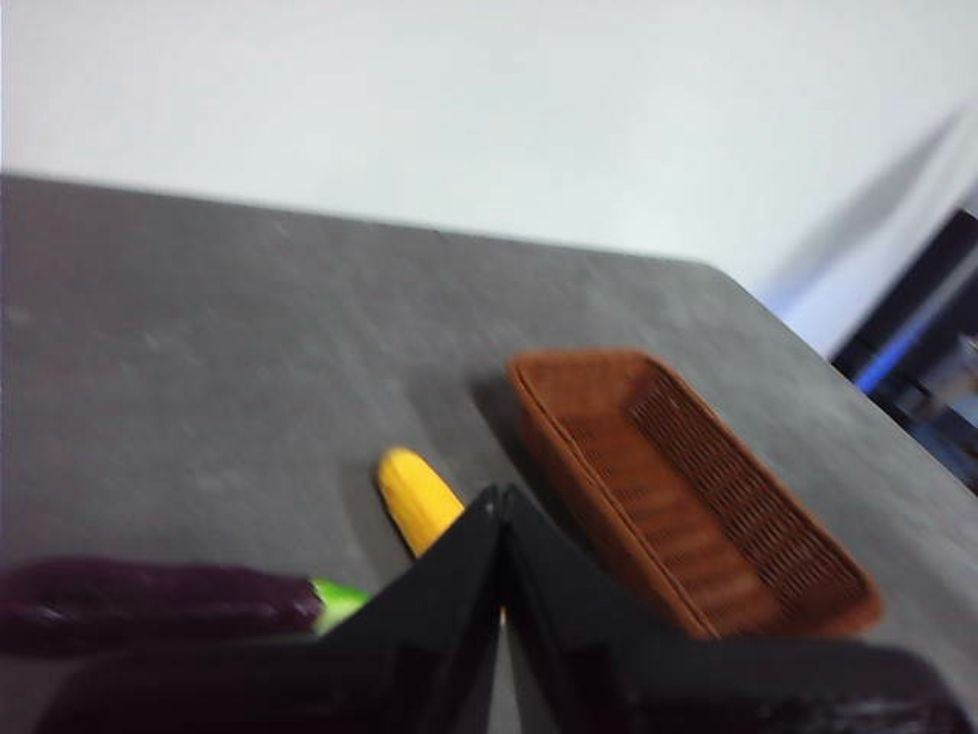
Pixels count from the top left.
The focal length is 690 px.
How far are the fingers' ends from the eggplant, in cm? Approx. 27.4 cm
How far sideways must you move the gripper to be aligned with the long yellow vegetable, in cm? Left 5.0 cm
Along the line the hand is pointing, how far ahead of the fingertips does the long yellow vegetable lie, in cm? Approx. 27.0 cm
